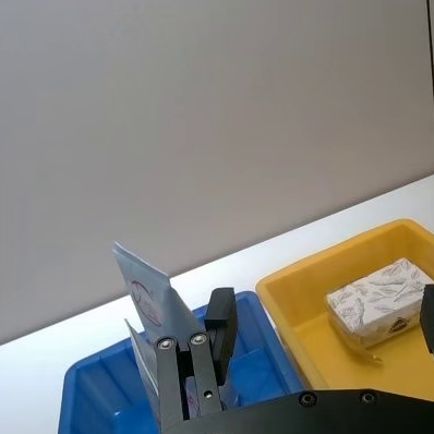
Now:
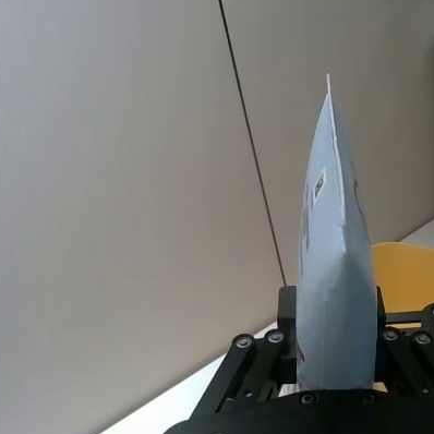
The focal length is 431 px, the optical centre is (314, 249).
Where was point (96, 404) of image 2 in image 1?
[259, 215]
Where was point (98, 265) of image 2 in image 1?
[270, 87]
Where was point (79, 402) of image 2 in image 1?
[246, 210]
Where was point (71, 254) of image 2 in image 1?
[249, 72]
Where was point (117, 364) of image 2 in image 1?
[278, 184]
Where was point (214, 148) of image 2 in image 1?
out of view
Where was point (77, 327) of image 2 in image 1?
[250, 142]
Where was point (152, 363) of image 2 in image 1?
[306, 191]
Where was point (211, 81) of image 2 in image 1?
out of view
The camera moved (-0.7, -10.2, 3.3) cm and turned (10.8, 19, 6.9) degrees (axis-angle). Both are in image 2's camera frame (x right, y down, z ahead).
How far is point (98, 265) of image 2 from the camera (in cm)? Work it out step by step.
Match in image 1: (270, 87)
Lens distortion: small
Corrected for the turn = (270, 87) rotated by (-10.8, -19, -6.9) degrees = (105, 179)
Disparity in y = 179 - 265 = -86 px
Pixels from centre = 179 - 249 = -70 px
Depth = (focal length * move down - pixels from centre * move ahead) / disparity = (431 * (-10.2) - (-70) * 3.3) / (-86) = (-4396.2 - (-231)) / (-86) = -4165.2 / (-86) = 48.4 cm
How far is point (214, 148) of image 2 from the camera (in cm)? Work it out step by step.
Match in image 1: out of view, so can't triangulate
Estimated depth ~ 55.7 cm
